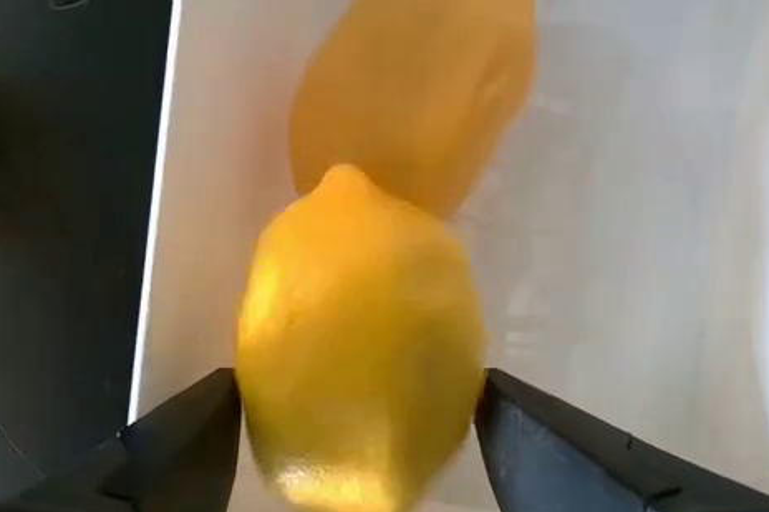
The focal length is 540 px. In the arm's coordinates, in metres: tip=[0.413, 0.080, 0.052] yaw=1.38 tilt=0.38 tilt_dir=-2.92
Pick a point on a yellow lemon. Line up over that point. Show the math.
Yellow lemon: pixel (358, 373)
Spot straight below the gripper: (364, 396)
Gap right in the image: about 0.001 m
Gap up in the image: about 0.007 m
Image right, in the arm's axes = (cos(yaw), sin(yaw)) = (cos(1.38), sin(1.38)) = (0.190, 0.982)
Image up, in the arm's axes = (-sin(yaw), cos(yaw)) = (-0.982, 0.190)
Move = gap right * image right + gap up * image up = 0.001 * (0.190, 0.982) + 0.007 * (-0.982, 0.190) = (-0.007, 0.002) m
New position = tip + move = (0.413, 0.080) + (-0.007, 0.002) = (0.406, 0.082) m
Length of the move = sqrt((-0.007)^2 + 0.002^2) = 0.007 m
Already lined up (within 0.02 m)? 0.007 < 0.02, so yes
